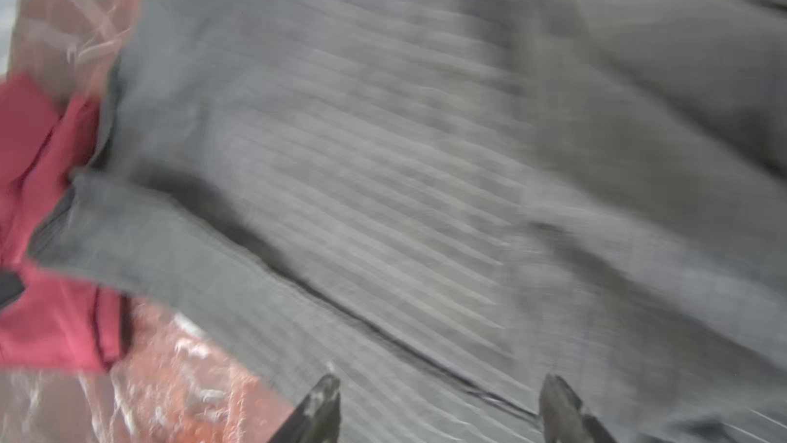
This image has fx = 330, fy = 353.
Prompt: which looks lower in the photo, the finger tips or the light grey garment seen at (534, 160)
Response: the finger tips

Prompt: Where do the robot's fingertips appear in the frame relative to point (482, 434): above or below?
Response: above

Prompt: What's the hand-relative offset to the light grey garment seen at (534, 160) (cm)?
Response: 6.2 to the right, 1.9 up and 12.7 forward

